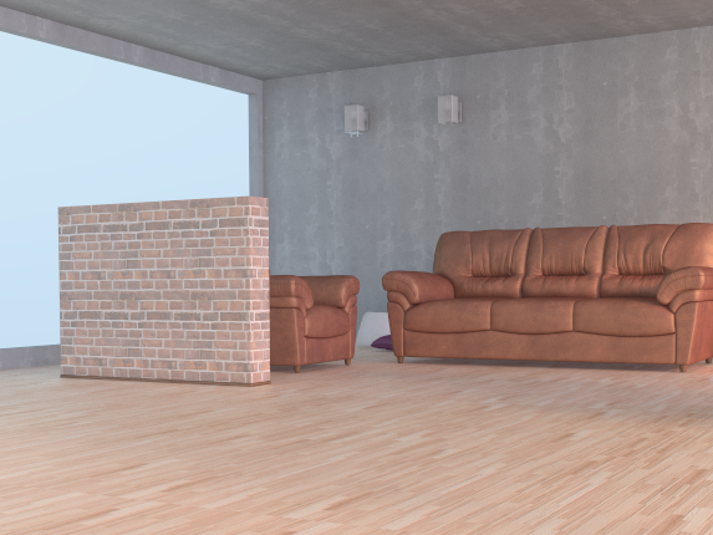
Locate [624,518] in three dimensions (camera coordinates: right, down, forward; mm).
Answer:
(644, 606, 2678)

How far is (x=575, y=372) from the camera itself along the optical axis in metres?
6.94

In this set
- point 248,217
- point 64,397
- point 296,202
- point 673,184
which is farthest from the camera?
point 296,202

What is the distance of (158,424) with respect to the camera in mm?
4441

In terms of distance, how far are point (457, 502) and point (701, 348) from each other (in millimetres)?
4680

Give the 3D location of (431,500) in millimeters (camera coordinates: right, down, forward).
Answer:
(196, 612, 2884)

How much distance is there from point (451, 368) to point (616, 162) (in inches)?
102

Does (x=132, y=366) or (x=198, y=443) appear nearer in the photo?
(x=198, y=443)

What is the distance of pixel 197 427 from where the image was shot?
4.36 meters

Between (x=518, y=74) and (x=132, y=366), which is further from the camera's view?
(x=518, y=74)

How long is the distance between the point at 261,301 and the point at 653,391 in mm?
2154

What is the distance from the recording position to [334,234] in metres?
10.0

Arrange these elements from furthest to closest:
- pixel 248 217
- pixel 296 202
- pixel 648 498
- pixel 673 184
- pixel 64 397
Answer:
pixel 296 202, pixel 673 184, pixel 248 217, pixel 64 397, pixel 648 498

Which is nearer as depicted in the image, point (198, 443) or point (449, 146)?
point (198, 443)

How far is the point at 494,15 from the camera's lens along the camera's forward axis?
8.06m

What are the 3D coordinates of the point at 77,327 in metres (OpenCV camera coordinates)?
(-1.71, 0.37, 6.67)

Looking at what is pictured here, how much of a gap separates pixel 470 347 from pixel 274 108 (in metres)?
3.77

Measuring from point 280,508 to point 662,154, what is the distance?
6.59 meters

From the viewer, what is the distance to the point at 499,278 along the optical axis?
8152mm

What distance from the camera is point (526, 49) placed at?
9.20m

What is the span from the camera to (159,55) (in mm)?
9009

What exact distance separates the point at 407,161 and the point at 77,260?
12.5 ft

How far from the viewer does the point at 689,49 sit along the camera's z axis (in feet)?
28.2
